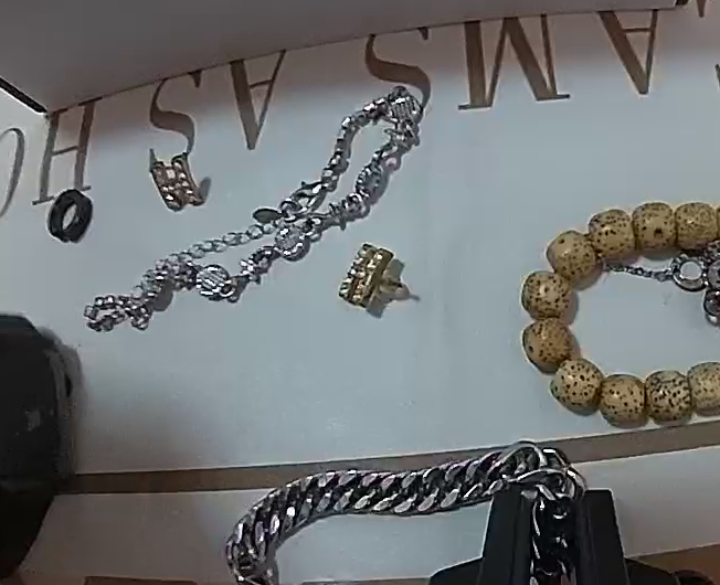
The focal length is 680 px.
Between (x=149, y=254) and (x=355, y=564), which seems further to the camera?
(x=149, y=254)

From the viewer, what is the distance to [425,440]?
0.131 meters

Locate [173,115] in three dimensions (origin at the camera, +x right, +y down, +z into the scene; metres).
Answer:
(-0.050, -0.045, 0.168)

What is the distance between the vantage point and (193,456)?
0.479 feet

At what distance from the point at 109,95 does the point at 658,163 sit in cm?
14.4

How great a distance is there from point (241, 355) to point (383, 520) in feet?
0.152

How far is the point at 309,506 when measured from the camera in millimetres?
136

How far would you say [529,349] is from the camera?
0.127 m

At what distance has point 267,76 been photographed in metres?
0.162

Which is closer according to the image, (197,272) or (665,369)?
(665,369)

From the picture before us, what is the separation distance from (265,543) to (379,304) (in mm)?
56

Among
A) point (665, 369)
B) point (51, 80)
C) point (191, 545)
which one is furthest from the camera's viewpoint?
point (51, 80)

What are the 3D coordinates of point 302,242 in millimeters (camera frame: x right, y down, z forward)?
(-13, -11, 148)

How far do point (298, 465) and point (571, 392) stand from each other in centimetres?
5.8

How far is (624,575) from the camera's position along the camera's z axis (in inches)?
3.48

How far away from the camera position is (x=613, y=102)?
0.135m

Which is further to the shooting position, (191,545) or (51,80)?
(51,80)

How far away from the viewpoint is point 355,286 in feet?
0.459

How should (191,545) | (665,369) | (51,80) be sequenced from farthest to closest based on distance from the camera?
1. (51,80)
2. (191,545)
3. (665,369)

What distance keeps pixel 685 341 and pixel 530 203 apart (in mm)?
42

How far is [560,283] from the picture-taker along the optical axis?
128mm

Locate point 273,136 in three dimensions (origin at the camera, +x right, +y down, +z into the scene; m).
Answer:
(-0.021, -0.036, 0.157)

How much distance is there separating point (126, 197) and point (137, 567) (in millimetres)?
89
